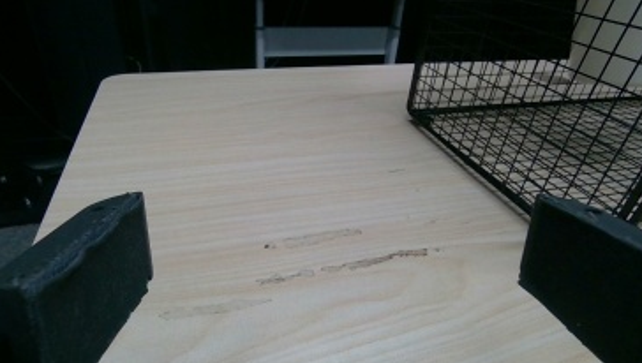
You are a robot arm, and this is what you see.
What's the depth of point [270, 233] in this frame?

Approximately 22.6 cm

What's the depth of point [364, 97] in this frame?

Approximately 43.2 cm

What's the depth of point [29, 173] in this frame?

Approximately 132.6 cm

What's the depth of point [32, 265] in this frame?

Approximately 5.3 cm

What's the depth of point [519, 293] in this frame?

Approximately 20.1 cm

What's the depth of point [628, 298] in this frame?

Approximately 7.3 cm

